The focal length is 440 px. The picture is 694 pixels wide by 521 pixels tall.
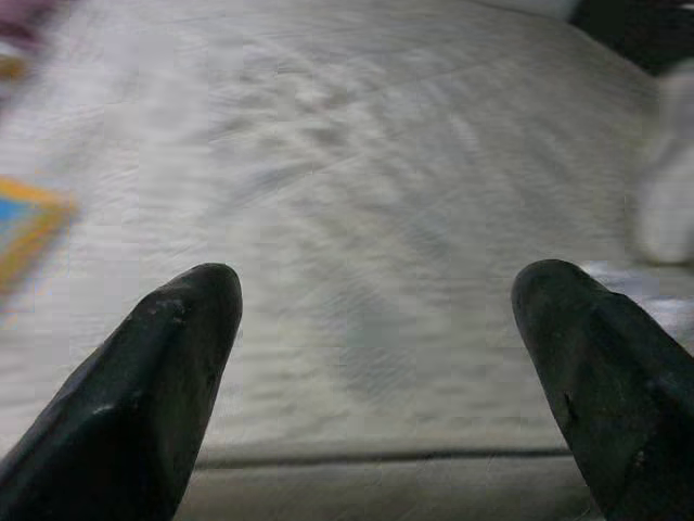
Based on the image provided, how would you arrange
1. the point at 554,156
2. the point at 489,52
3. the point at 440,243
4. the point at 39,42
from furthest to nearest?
1. the point at 489,52
2. the point at 554,156
3. the point at 39,42
4. the point at 440,243

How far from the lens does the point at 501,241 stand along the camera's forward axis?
1.320ft

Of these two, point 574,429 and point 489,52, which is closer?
point 574,429

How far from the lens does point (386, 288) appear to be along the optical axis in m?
0.32

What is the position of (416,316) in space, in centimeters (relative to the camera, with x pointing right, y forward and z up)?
(4.8, 30.9, -3.8)

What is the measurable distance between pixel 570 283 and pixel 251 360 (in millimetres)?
203

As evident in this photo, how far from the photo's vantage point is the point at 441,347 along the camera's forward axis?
294 millimetres

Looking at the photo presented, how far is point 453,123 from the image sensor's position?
582mm

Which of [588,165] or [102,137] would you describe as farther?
[588,165]

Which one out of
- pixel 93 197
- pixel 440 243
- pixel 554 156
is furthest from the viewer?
pixel 554 156

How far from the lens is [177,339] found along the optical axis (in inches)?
2.64

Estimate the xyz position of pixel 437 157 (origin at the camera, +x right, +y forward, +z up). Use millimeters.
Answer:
(100, 496, 117)

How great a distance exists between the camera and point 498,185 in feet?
1.58

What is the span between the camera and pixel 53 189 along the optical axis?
1.047 feet

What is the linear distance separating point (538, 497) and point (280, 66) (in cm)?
55.2

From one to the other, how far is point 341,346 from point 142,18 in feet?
1.87

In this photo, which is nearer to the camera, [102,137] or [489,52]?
[102,137]

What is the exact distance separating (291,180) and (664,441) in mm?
363

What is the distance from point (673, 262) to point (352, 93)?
0.41 metres

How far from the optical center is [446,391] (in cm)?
27.1

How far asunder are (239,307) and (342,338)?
0.18 m

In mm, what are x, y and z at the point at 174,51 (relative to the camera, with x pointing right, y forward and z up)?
(-216, 541, 261)

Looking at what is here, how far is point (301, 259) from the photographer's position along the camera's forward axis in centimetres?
32.4
